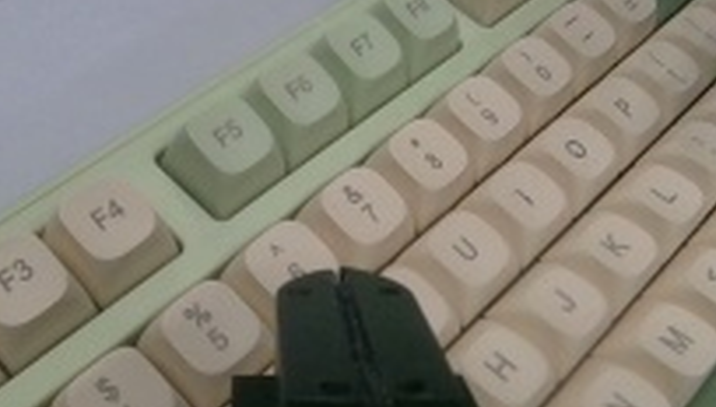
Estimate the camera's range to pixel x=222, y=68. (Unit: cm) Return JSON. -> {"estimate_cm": 20.9}
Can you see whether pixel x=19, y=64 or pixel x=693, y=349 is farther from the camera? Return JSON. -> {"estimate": "pixel x=19, y=64"}
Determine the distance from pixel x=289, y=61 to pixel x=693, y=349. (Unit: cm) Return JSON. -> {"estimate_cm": 9.3}
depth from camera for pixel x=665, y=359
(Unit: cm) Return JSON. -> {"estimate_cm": 14.0}
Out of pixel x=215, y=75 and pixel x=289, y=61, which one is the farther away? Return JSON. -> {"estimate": "pixel x=215, y=75"}
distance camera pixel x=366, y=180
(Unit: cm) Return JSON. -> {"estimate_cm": 14.7}
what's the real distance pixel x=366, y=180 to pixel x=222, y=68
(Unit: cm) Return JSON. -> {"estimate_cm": 8.0}
